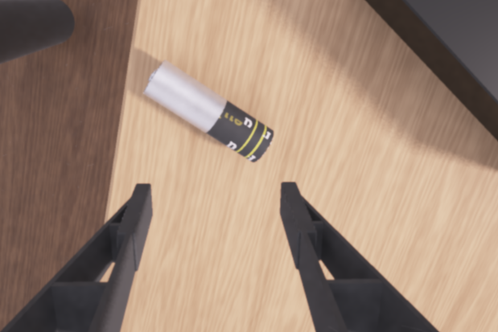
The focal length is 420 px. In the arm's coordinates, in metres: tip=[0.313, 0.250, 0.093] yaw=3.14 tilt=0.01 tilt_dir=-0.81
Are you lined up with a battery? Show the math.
Battery: pixel (208, 112)
Spot straight below the gripper: (216, 139)
Offset right in the image ≈ -0.004 m
Offset up in the image ≈ 0.022 m
Image right, in the arm's axes = (cos(yaw), sin(yaw)) = (cos(3.14), sin(3.14)) = (-1.000, 0.002)
Image up, in the arm's axes = (-sin(yaw), cos(yaw)) = (-0.002, -1.000)
Move = offset right * image right + offset up * image up = -0.004 * (-1.000, 0.002) + 0.022 * (-0.002, -1.000) = (0.004, -0.022) m
Target = tip + move = (0.313, 0.250) + (0.004, -0.022) = (0.317, 0.228) m
Length of the move = sqrt(0.004^2 + (-0.022)^2) = 0.022 m
Lined up (within 0.02 m)? 0.022 >= 0.02, so no
